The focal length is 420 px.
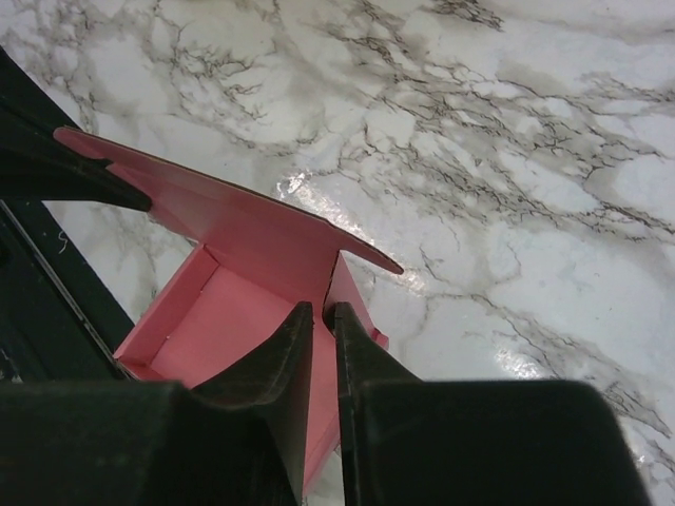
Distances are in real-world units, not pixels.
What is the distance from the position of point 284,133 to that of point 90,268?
0.669ft

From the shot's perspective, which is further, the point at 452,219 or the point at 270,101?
the point at 270,101

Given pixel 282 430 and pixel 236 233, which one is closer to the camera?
pixel 282 430

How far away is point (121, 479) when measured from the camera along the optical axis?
0.030 metres

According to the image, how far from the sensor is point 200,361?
23.8 cm

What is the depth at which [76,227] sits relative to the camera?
1.209ft

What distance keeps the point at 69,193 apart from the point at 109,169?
1.22 inches

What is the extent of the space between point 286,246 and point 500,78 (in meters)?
0.253

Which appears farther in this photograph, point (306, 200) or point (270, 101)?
point (270, 101)

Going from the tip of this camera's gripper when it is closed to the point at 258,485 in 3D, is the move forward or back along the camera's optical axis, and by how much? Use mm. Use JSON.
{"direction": "back", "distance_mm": 83}

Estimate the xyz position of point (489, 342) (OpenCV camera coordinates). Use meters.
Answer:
(0.099, 0.057, 0.273)

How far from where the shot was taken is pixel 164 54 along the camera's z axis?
1.313 ft

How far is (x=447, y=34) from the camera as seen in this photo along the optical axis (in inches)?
13.37

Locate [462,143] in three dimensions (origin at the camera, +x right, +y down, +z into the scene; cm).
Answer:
(9.2, -8.4, 31.2)

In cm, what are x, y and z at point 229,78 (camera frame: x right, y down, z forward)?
(-10.1, -16.1, 37.5)

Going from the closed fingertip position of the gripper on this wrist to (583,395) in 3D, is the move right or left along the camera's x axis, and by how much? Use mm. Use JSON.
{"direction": "right", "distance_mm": 26}

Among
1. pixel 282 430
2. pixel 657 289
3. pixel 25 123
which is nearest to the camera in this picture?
pixel 282 430

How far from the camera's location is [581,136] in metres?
0.295

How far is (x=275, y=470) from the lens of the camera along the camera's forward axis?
0.238 feet

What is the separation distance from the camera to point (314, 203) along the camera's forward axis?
12.79 inches

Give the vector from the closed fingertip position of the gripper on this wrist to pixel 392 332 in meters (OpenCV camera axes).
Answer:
(0.042, 0.034, 0.138)

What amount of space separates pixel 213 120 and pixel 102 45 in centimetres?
17.2

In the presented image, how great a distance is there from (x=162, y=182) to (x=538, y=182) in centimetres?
24.7

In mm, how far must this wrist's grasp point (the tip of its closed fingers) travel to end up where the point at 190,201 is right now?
80

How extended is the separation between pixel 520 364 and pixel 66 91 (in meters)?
0.484

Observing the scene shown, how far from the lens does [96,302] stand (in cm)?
34.4

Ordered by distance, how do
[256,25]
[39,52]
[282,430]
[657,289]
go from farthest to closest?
[39,52]
[256,25]
[657,289]
[282,430]
